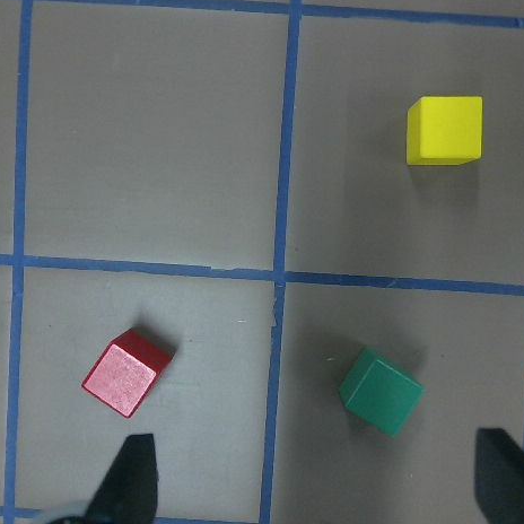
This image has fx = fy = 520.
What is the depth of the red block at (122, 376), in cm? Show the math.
True size ≈ 6.4 cm
Edge pixels: (105, 402), (147, 341)
Size in pixels = √((147 - 105)² + (402 - 341)²) = 74 px
Depth = focal length · true size / size in pixels = 520 · 6.4 / 74 = 45.0 cm
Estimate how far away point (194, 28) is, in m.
0.465
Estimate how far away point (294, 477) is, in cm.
48.9
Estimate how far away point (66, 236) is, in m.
0.476
